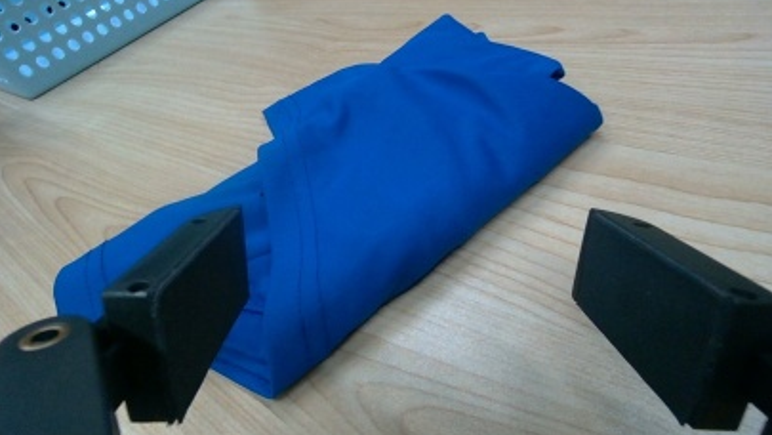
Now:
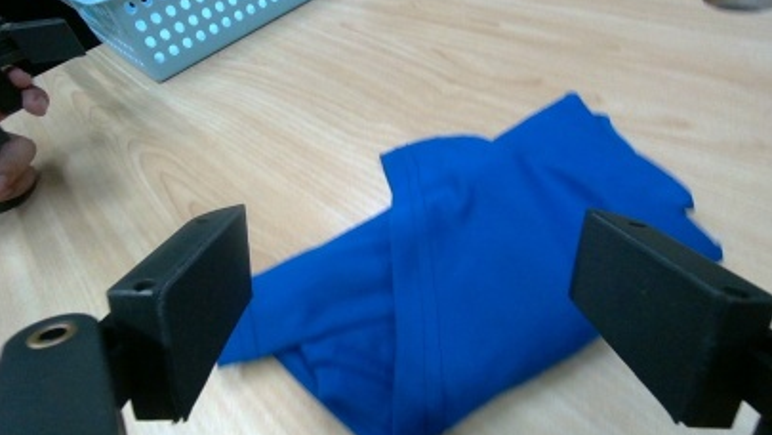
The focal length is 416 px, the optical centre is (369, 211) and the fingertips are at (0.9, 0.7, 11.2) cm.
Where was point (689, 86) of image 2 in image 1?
[555, 1]
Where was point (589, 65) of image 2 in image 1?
[465, 2]
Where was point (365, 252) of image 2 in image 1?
[243, 193]
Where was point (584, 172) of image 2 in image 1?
[462, 72]
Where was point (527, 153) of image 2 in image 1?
[411, 66]
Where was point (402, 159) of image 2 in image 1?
[285, 105]
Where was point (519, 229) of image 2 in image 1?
[403, 130]
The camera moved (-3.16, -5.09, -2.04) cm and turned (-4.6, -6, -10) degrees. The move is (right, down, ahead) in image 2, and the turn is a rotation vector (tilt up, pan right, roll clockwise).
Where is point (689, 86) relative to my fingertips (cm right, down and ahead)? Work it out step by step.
In image 1: (555, 1)
Lens distortion: small
With the camera's turn undone = (555, 1) rotated by (4.6, 6, 10) degrees = (661, -13)
Disparity in y = -13 − 86 = -99 px
Pixels from centre = -13 − 211 = -224 px
Depth = (focal length × move down − pixels from centre × move ahead) / disparity = (416 × (-5.09) − (-224) × (-2.04)) / (-99) = (-2117.44 − 456.96) / (-99) = -2574.4 / (-99) = 26.0 cm
Right of the camera ≈ 20.2 cm
Down from the camera ≈ -7.9 cm
From the fingertips = (right, down, depth) − fingertips = (20.2, -7.9, 26.0) − (0.9, 0.7, 11.2) = (19.3, -8.6, 14.8) cm
Between the fingers? no
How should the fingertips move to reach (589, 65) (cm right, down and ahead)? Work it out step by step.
In image 1: (465, 2)
Lens distortion: small
With the camera's turn undone = (465, 2) rotated by (4.6, 6, 10) degrees = (559, -24)
Disparity in y = -24 − 65 = -89 px
Pixels from centre = -24 − 211 = -235 px
Depth = (focal length × move down − pixels from centre × move ahead) / disparity = (416 × (-5.09) − (-235) × (-2.04)) / (-89) = (-2117.44 − 479.4) / (-89) = -2596.84 / (-89) = 29.2 cm
Right of the camera ≈ 15.7 cm
Down from the camera ≈ -10.3 cm
From the fingertips = (right, down, depth) − fingertips = (15.7, -10.3, 29.2) − (0.9, 0.7, 11.2) = (14.8, -11.0, 18.0) cm
Between the fingers? no
